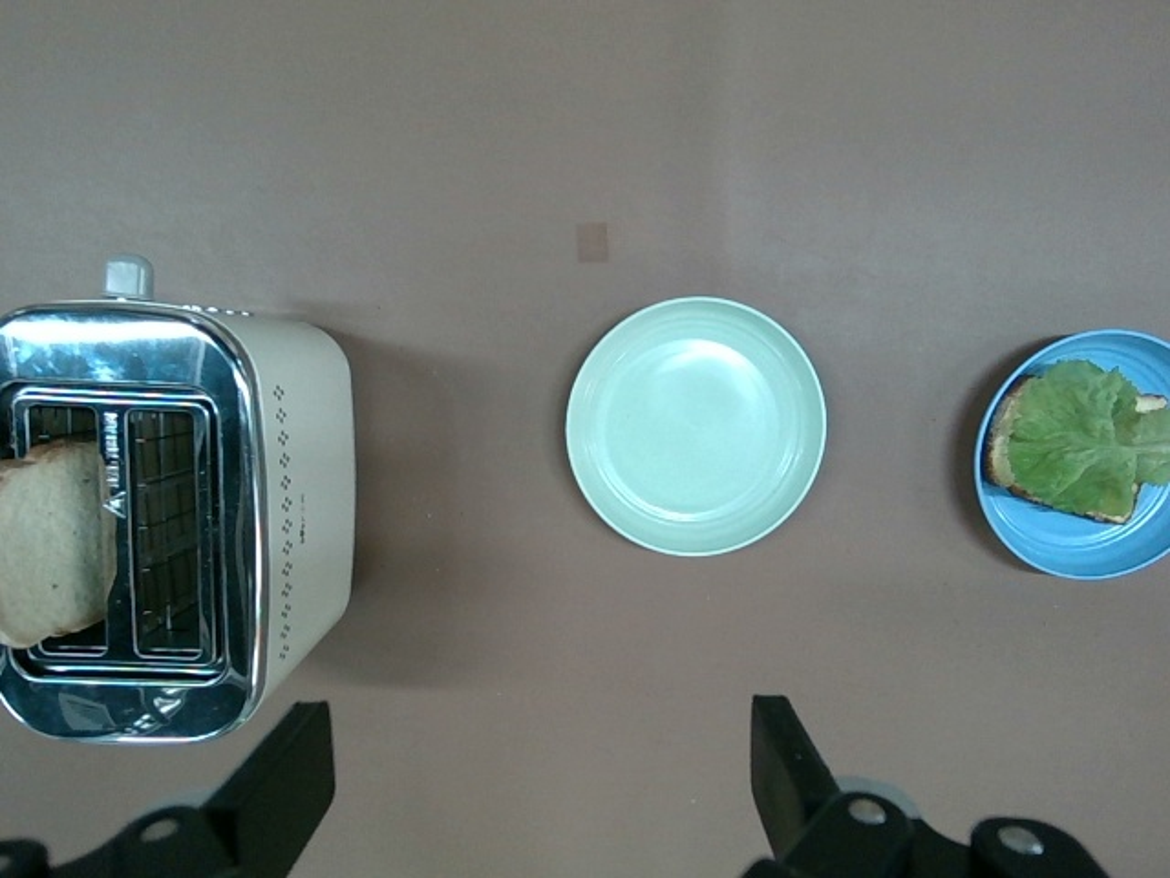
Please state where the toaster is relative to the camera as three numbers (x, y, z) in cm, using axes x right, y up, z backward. (-20.0, 1.9, -37.6)
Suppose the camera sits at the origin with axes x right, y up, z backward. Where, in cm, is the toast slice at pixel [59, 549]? (-28.6, -5.5, -37.8)
